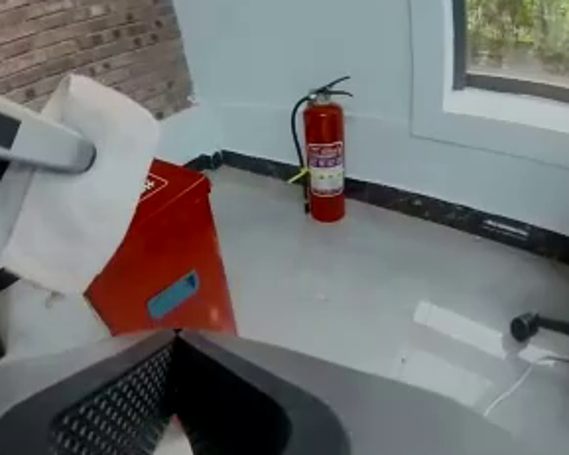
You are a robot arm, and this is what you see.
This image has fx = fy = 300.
[request] Estimate how far from the lens the spot at pixel 91,69 is. Give it in centimetres.
[reply] It's roughly 92.7 centimeters from the lens.
[request] Depth estimate for the spot at pixel 369,71, please. Give it in centimetres.
[reply] Maybe 92.1 centimeters.
[request] Depth difference? the spot at pixel 314,270 vs. the spot at pixel 128,255. Give it in centimetres.
[reply] It's 66.3 centimeters deeper.
[request] What's the depth of the spot at pixel 353,339 in this frame? Give it in centimetres.
[reply] 76.3 centimeters, roughly.
[request] Now find how far the spot at pixel 314,270 is from the spot at pixel 128,255. Give it in centimetres.
[reply] Just about 71.8 centimeters.
[request] Looking at this photo, what's the depth of the spot at pixel 400,259? Give it in centimetres.
[reply] It's roughly 96.7 centimeters from the lens.
[request] how about the spot at pixel 18,79, is it farther than 200 centimeters from the camera
[reply] no
